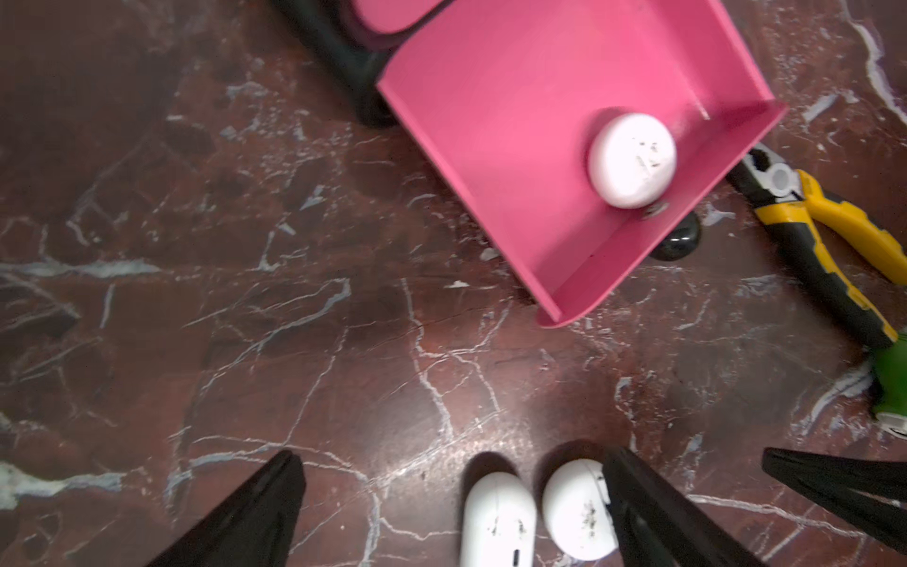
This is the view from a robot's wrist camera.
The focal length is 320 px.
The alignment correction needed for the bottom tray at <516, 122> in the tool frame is 1 in right and 3 in up.
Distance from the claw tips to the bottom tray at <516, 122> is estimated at 7 in.
